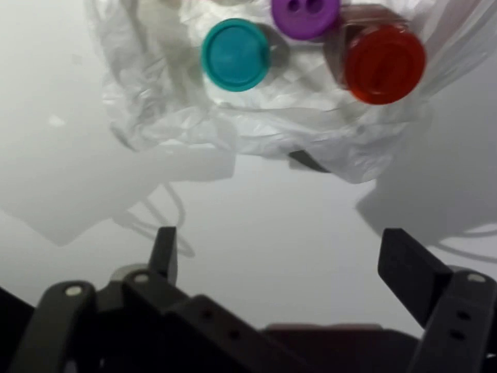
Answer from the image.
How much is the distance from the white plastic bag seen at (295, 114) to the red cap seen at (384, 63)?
approx 0.100 metres
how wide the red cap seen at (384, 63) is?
Roughly 0.046 metres.
